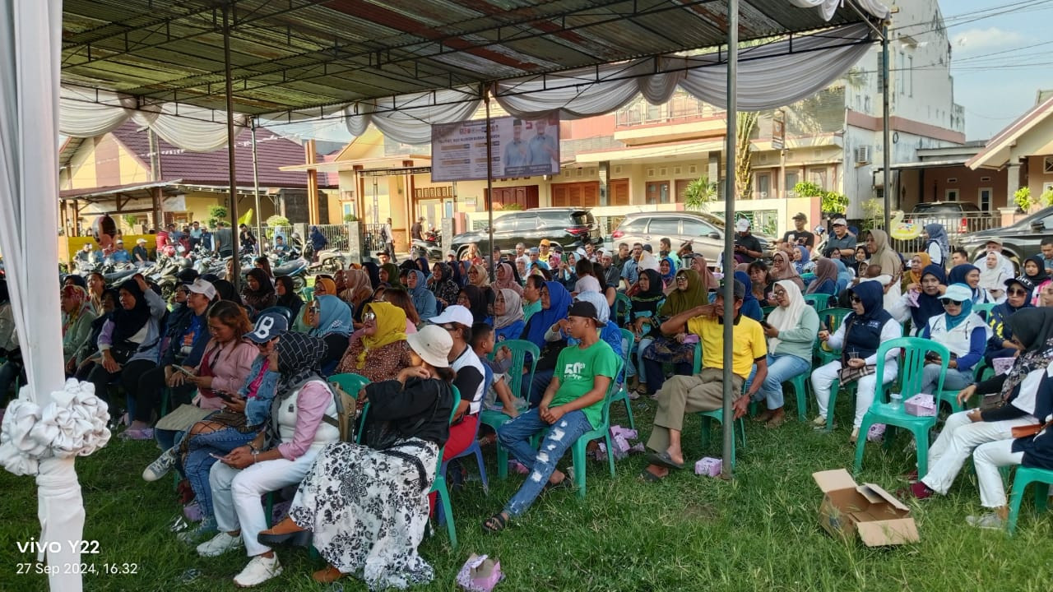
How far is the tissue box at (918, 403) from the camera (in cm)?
395.1
